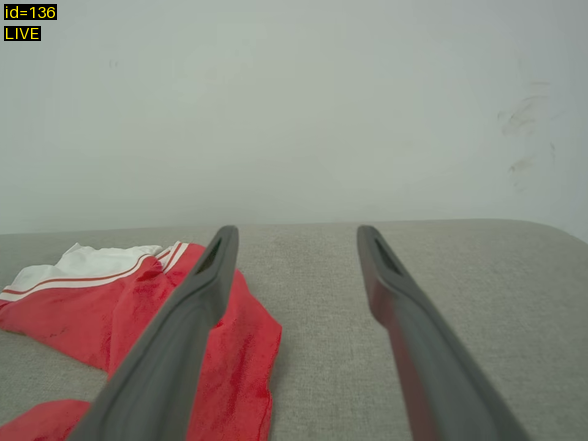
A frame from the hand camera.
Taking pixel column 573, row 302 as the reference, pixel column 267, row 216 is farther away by 377mm.
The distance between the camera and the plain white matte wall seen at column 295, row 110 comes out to 541mm.
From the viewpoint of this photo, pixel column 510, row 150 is 536mm away.
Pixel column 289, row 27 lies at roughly 484mm from the camera.
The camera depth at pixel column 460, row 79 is 493mm.
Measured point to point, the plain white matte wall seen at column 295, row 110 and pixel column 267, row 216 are 225mm apart.
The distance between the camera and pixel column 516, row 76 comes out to 482mm.
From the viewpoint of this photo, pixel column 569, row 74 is 471mm away.
